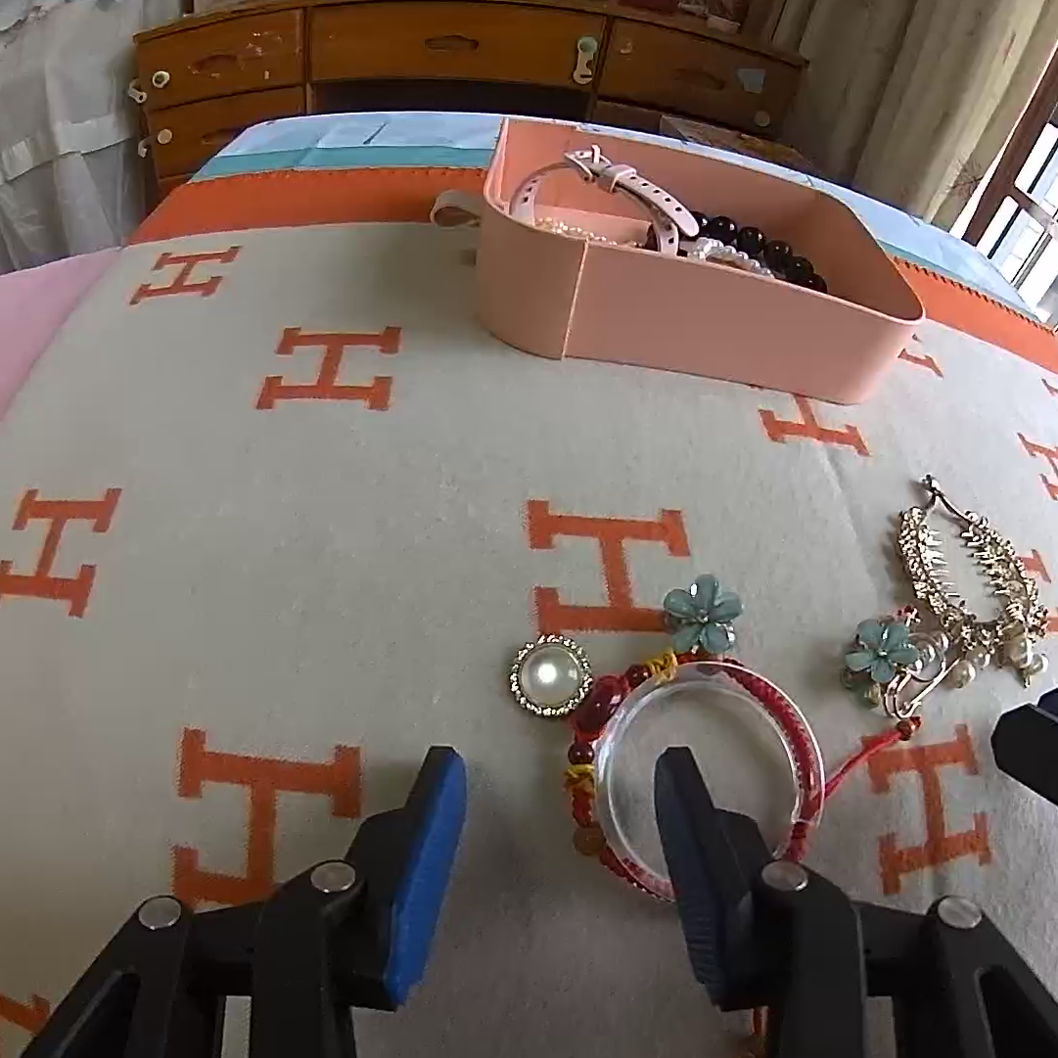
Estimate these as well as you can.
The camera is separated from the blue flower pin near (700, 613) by 14.9 centimeters.
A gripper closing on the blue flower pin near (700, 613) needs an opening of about 2.0 centimeters.
